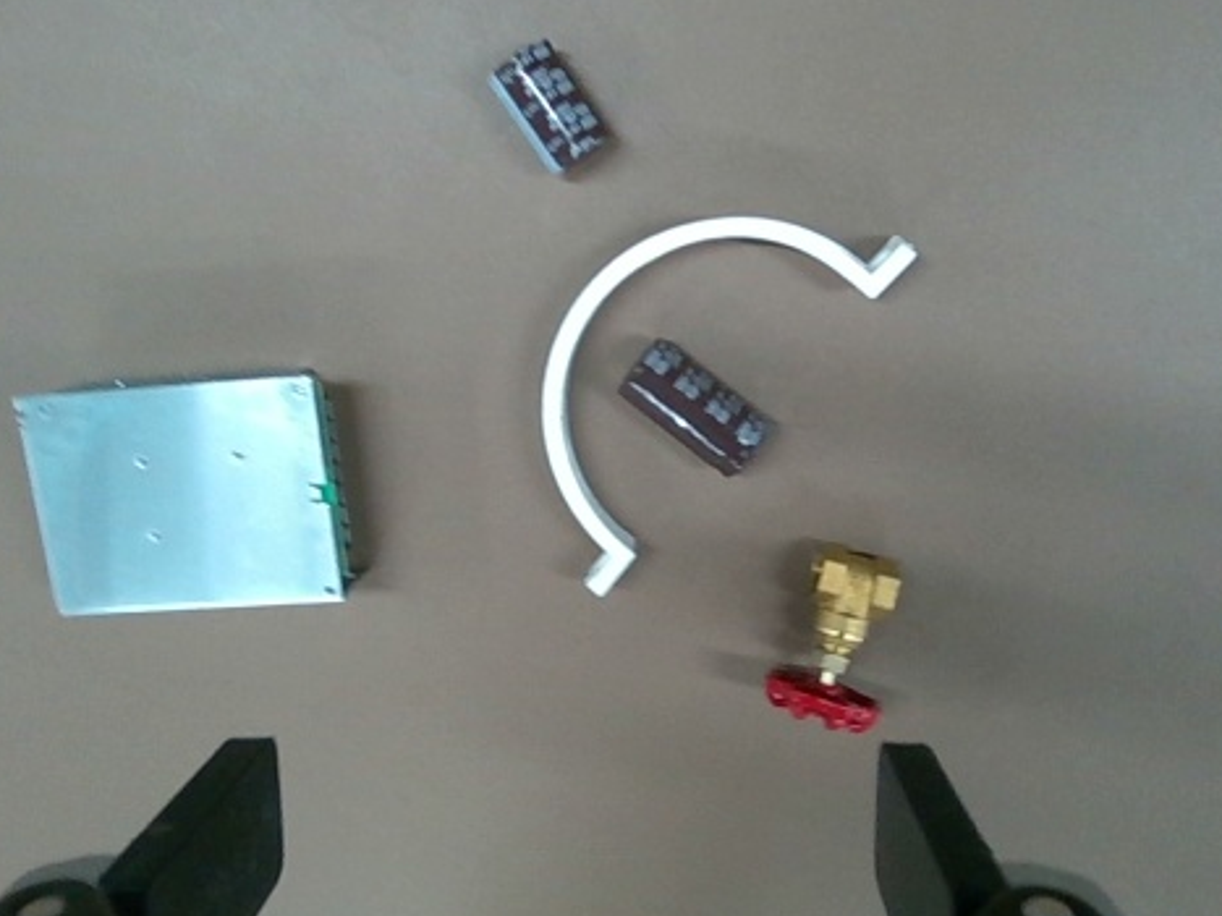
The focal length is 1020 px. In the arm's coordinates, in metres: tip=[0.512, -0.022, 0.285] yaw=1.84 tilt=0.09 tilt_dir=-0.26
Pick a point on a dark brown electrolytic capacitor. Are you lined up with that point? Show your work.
Dark brown electrolytic capacitor: at (671, 388)
Where the gripper would land: (647, 448)
Offset right in the picture ≈ 0.012 m
Offset up in the picture ≈ 0.031 m
Picture right, in the arm's axes = (cos(yaw), sin(yaw)) = (cos(1.84), sin(1.84)) = (-0.266, 0.964)
Picture up, in the arm's axes = (-sin(yaw), cos(yaw)) = (-0.964, -0.266)
Move = offset right × picture right + offset up × picture up = 0.012 × (-0.266, 0.964) + 0.031 × (-0.964, -0.266) = (-0.033, 0.003) m
New position = tip + move = (0.512, -0.022) + (-0.033, 0.003) = (0.479, -0.019) m
Length of the move = √((-0.033)² + 0.003²) = 0.033 m
Lined up (within 0.02 m)? 0.033 ≥ 0.02, so no
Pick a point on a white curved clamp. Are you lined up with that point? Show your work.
White curved clamp: at (890, 260)
Where the gripper would land: (647, 448)
Offset right in the picture ≈ 0.101 m
Offset up in the picture ≈ 0.082 m
Picture right, in the arm's axes = (cos(yaw), sin(yaw)) = (cos(1.84), sin(1.84)) = (-0.266, 0.964)
Picture up, in the arm's axes = (-sin(yaw), cos(yaw)) = (-0.964, -0.266)
Move = offset right × picture right + offset up × picture up = 0.101 × (-0.266, 0.964) + 0.082 × (-0.964, -0.266) = (-0.106, 0.076) m
New position = tip + move = (0.512, -0.022) + (-0.106, 0.076) = (0.406, 0.054) m
Length of the move = √((-0.106)² + 0.076²) = 0.130 m
Lined up (within 0.02 m)? 0.130 ≥ 0.02, so no
